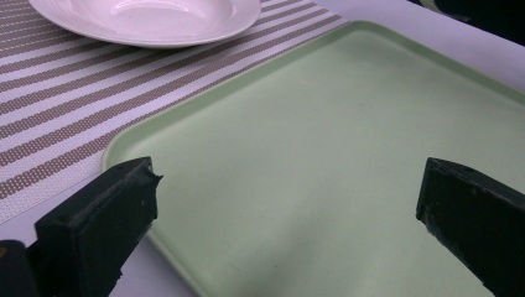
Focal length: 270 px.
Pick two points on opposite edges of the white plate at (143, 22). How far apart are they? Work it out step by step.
Actual size ≈ 15.6 cm
Edge pixels: (56, 24), (251, 24)
Apparent size = 251 - 56 = 195 px
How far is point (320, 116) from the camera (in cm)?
23.3
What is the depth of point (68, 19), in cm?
21.8
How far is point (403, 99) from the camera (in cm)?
27.3
